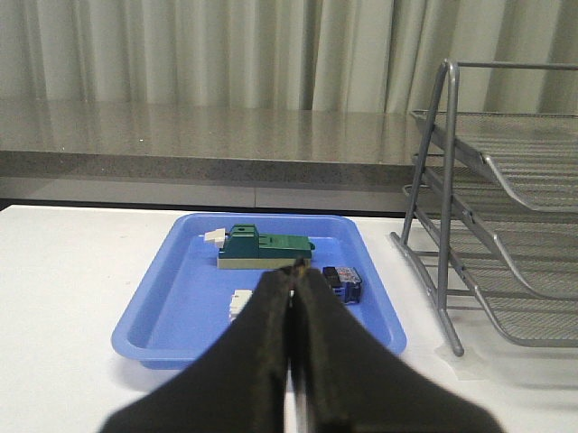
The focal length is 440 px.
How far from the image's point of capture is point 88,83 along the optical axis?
1305 mm

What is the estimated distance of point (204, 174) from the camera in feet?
2.448

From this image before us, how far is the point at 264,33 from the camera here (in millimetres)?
1237

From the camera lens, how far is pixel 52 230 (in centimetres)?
67.1

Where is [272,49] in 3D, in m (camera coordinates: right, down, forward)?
(-0.050, -0.422, 1.271)

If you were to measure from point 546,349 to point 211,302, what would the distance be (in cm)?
34.5

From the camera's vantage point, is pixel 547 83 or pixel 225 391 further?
pixel 547 83

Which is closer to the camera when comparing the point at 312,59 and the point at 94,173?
the point at 94,173

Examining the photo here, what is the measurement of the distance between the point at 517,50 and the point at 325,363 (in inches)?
56.18

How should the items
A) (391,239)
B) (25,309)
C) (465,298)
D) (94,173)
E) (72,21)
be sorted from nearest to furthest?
(25,309)
(465,298)
(391,239)
(94,173)
(72,21)

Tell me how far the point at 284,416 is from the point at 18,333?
18.18 inches

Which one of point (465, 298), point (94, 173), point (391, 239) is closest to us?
point (465, 298)

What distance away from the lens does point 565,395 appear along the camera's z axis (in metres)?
0.379

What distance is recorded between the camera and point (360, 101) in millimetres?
1288

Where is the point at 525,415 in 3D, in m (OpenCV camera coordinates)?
(0.190, 0.177, 0.359)

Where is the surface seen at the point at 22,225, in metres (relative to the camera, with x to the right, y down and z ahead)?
(-0.412, 0.044, 0.687)

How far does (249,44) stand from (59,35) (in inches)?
20.91

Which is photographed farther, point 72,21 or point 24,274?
point 72,21

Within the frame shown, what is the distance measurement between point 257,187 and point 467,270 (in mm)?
403

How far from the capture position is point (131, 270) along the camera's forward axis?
1.849 ft

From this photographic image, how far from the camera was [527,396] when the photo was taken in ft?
1.244

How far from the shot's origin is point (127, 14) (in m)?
1.250

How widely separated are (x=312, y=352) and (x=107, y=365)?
15.04 inches
